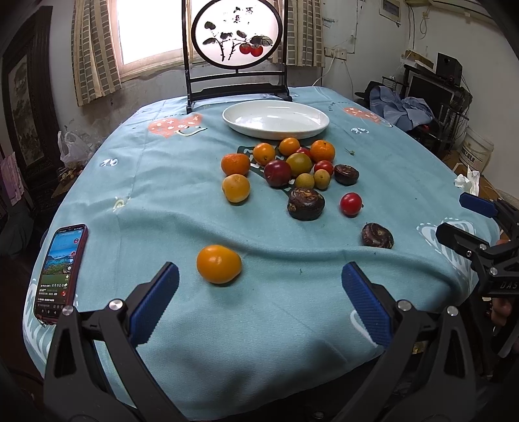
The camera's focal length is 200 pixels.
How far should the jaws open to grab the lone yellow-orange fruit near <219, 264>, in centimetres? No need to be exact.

Maybe 4 centimetres.

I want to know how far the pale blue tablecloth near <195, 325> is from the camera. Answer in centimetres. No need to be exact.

Looks like 14 centimetres.

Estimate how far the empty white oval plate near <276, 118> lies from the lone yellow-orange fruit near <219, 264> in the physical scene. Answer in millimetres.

About 431 millimetres.

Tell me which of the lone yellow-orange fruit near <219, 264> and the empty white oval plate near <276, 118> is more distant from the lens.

I'd go with the empty white oval plate.

